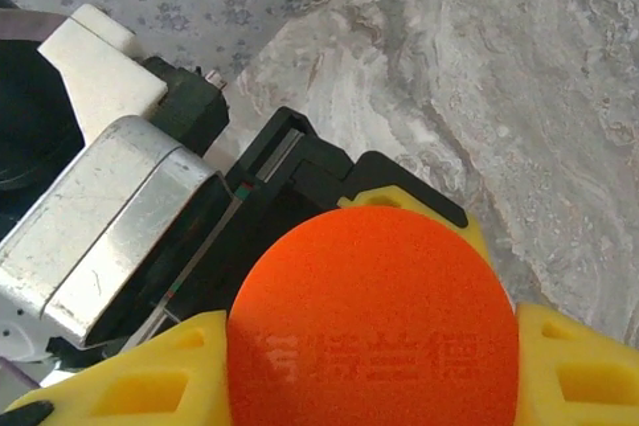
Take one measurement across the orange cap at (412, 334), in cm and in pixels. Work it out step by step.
Physical size: about 4.3 cm
Edge pixels: (228, 334), (516, 334)
Size in pixels = 516 - 228 = 288 px
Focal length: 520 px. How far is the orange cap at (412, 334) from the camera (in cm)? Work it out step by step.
Depth = focal length * physical size / size in pixels = 520 * 4.3 / 288 = 7.8 cm
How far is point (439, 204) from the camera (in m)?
0.16
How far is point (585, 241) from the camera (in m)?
0.37
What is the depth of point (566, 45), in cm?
44.2
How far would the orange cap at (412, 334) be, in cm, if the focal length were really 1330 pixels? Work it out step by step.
Depth = focal length * physical size / size in pixels = 1330 * 4.3 / 288 = 19.9 cm
